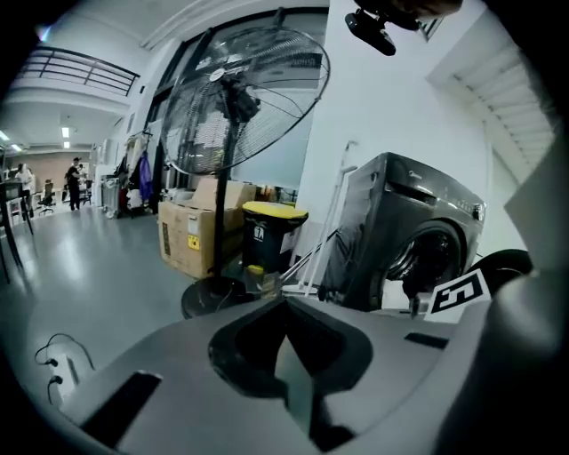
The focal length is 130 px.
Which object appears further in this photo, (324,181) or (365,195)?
(324,181)

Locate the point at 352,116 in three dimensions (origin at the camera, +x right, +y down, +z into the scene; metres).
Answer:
(0.598, -0.960, 0.878)

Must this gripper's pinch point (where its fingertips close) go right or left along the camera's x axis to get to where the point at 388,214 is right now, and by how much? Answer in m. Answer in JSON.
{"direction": "right", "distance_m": 0.308}

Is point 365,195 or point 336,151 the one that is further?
point 336,151

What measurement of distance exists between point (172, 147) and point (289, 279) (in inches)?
108.00

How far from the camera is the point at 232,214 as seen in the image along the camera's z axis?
1.006 metres

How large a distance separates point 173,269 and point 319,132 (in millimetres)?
1607

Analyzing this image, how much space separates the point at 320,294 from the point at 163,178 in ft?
9.855

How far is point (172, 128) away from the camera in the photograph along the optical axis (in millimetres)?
1656

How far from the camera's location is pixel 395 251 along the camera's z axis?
0.355 metres

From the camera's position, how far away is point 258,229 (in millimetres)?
922

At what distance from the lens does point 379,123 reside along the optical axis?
83.1cm

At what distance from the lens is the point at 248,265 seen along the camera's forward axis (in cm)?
106.5

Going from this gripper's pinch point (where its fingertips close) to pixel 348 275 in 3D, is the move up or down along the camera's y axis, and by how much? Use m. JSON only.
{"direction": "down", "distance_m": 0.128}

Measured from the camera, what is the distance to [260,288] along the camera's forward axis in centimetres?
79.5

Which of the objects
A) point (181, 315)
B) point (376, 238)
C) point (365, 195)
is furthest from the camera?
point (181, 315)

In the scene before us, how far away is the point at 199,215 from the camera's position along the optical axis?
69.5 cm

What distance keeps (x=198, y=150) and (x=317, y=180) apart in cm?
176.3

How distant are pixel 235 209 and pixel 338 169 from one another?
35.38 inches

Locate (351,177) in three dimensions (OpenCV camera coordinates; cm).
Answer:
(40.8, -30.4, 71.8)

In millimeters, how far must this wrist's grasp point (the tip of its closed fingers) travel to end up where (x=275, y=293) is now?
647

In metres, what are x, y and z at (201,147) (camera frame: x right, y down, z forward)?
(-1.167, -1.157, 1.583)

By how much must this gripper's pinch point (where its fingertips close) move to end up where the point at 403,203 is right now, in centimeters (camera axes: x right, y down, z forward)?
(35.0, -12.6, 20.8)

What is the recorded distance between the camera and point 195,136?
1.564 m

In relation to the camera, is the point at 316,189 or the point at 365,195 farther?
the point at 316,189

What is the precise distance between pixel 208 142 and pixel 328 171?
1666 mm

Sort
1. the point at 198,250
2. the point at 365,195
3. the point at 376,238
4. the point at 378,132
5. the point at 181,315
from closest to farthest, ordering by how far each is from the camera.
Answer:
the point at 376,238, the point at 365,195, the point at 181,315, the point at 198,250, the point at 378,132
